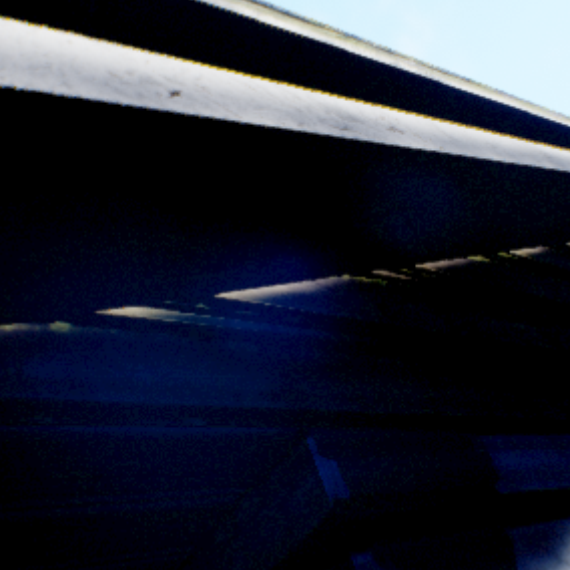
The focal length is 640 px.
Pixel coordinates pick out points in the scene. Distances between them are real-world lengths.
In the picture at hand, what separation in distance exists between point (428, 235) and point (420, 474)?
2.67ft

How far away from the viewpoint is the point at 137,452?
1.15 metres

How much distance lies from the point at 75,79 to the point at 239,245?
0.67 meters

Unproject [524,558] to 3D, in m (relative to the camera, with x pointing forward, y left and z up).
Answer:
(1.32, -0.50, -0.57)

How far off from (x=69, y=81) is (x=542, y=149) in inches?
62.2

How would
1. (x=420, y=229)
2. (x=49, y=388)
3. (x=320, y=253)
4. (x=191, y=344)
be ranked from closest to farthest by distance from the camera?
(x=49, y=388)
(x=191, y=344)
(x=320, y=253)
(x=420, y=229)

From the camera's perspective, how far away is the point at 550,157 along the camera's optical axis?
1.85 m

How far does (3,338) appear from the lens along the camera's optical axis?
1.07 metres

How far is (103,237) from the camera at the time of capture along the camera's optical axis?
3.48 feet

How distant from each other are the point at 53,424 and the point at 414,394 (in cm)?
84

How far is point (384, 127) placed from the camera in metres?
1.14

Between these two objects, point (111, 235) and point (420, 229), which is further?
point (420, 229)

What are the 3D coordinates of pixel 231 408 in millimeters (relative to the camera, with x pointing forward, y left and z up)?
(1211, 92, -222)

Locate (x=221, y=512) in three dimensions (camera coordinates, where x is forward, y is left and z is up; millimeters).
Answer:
(1435, 128, -484)

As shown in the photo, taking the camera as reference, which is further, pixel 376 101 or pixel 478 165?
pixel 478 165

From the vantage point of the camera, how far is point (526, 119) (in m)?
1.69

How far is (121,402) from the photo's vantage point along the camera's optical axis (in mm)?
1098

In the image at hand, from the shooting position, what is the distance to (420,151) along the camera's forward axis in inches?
46.5

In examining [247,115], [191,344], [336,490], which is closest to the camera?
[247,115]

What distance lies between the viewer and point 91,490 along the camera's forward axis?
1.19 m

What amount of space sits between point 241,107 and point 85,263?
0.40m

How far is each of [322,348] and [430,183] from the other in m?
0.45
